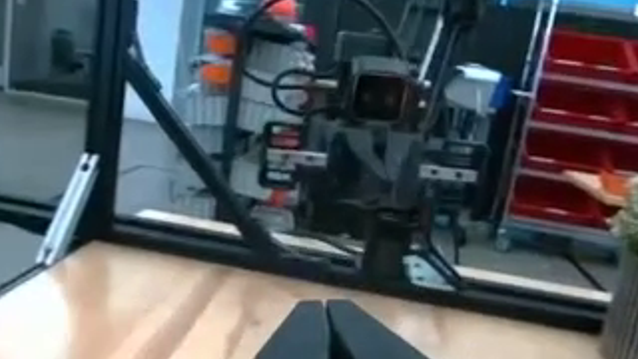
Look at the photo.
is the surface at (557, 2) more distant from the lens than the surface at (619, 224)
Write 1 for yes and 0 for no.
1
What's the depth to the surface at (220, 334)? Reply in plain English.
Depth: 546 mm.
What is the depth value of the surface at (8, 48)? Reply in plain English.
Roughly 4318 mm.
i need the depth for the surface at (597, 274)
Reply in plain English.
Around 3237 mm.
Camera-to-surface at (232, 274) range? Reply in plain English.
About 691 mm from the camera.
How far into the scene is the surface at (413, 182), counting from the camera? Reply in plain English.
The surface at (413, 182) sits about 519 mm away.
